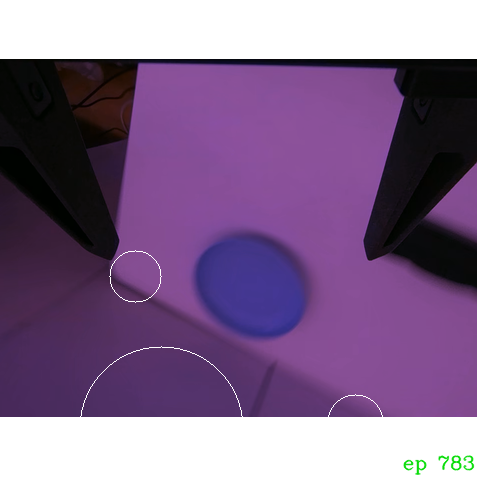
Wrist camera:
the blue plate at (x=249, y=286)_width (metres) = 0.199
